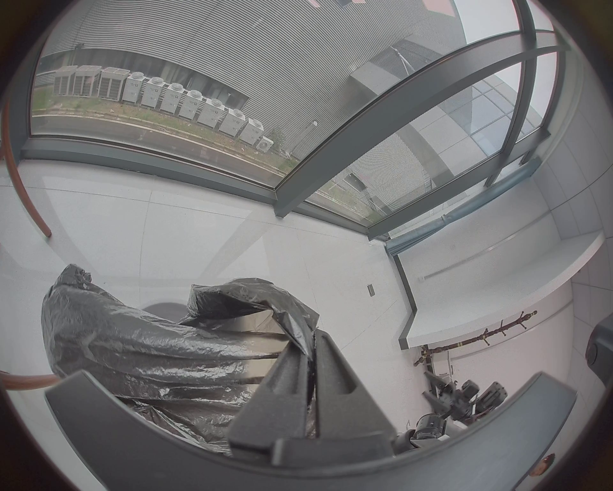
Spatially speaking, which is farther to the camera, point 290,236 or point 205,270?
point 290,236

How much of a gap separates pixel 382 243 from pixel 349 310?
5.661 ft

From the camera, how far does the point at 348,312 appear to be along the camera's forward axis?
1077mm

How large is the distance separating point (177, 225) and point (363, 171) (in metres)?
1.03

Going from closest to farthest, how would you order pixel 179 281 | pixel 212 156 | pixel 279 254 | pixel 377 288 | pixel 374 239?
1. pixel 179 281
2. pixel 212 156
3. pixel 279 254
4. pixel 377 288
5. pixel 374 239

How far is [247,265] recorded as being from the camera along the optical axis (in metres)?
0.67

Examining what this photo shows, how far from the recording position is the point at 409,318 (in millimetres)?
2091

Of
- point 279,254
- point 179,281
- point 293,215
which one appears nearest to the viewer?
point 179,281

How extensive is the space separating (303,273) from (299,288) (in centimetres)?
9.7

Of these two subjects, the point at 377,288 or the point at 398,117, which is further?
the point at 377,288

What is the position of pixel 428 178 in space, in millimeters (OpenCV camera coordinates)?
(1065, -585, 1196)

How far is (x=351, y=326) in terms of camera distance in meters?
1.03

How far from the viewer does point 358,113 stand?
57.8 centimetres

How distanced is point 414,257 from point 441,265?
42.3cm

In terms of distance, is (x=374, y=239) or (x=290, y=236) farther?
(x=374, y=239)

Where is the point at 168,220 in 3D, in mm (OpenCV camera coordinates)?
(-495, -89, 480)

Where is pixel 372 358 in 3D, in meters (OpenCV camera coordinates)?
(0.497, 0.860, 1.066)

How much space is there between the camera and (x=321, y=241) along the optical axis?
3.852 ft

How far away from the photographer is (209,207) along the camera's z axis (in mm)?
628

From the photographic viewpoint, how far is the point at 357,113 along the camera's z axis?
1.904 feet

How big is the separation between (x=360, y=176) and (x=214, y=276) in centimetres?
100.1

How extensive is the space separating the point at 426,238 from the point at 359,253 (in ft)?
4.58

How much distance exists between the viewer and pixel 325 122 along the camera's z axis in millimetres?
596
